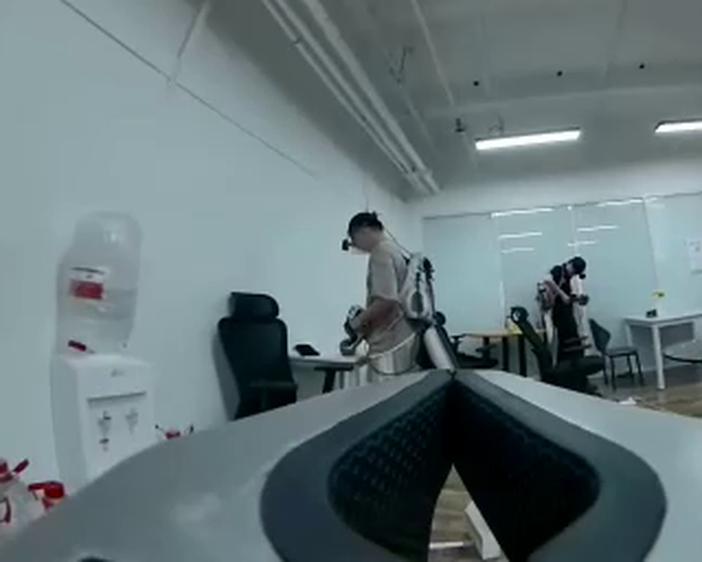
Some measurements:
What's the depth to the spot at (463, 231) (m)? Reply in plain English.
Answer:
By my estimate, the spot at (463, 231) is 4.51 m from the camera.
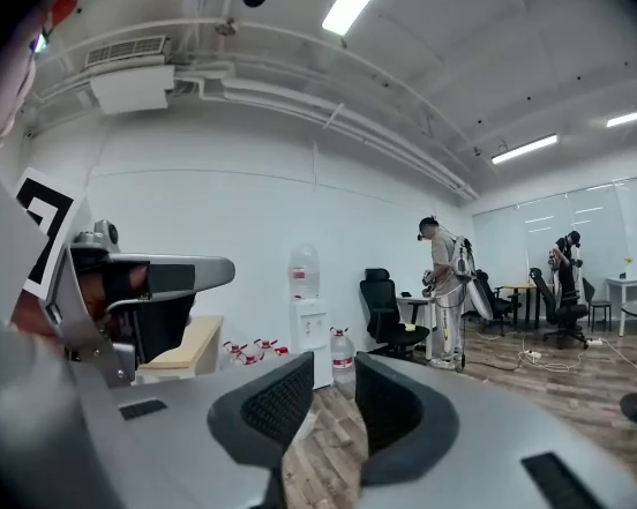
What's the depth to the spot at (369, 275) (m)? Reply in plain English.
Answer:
By my estimate, the spot at (369, 275) is 1.95 m from the camera.
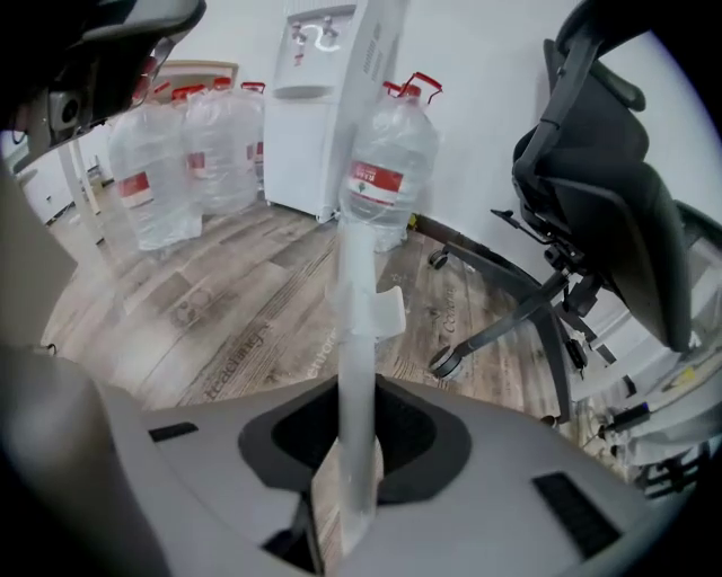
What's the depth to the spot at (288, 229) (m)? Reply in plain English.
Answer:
By my estimate, the spot at (288, 229) is 0.53 m from the camera.
